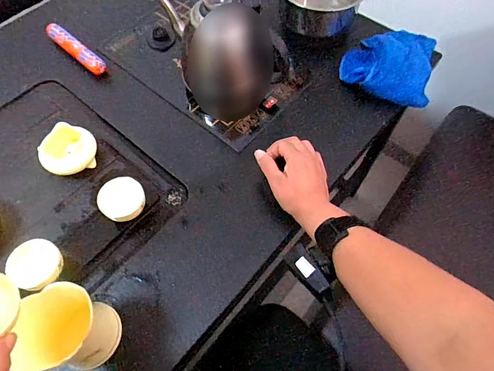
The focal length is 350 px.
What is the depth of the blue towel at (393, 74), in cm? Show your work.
Opposite edges: (339, 69), (432, 69)
Physical size ≈ 16.6 cm
Apparent size = 432 - 339 = 93 px
Depth = focal length * physical size / apparent size = 350 * 16.6 / 93 = 62.5 cm
